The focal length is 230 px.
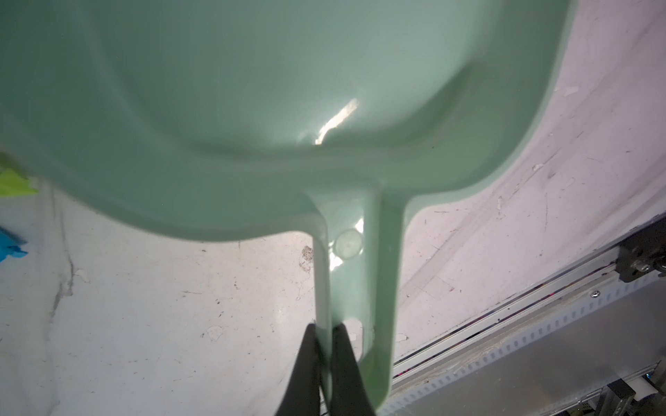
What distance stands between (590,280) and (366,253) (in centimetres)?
34.5

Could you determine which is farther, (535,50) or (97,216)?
(97,216)

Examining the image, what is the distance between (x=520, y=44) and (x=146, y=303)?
23.9 cm

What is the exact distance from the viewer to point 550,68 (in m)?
0.074

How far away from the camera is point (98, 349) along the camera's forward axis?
0.177 meters

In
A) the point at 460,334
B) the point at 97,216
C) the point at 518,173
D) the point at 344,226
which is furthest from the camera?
the point at 460,334

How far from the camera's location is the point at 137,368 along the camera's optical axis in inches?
7.70

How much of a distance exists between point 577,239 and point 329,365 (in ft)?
0.900

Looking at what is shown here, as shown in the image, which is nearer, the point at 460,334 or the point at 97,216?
the point at 97,216

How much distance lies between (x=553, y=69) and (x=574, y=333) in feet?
1.404

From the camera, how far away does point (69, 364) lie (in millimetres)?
179

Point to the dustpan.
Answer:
(324, 90)

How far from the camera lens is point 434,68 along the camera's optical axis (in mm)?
91

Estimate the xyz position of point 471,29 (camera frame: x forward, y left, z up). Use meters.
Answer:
(0.086, -0.054, 0.061)

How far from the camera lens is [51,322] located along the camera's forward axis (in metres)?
0.157

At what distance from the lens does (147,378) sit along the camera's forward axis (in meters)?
0.204

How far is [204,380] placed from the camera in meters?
0.221

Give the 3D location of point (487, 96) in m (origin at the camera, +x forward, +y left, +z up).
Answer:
(0.087, -0.060, 0.038)
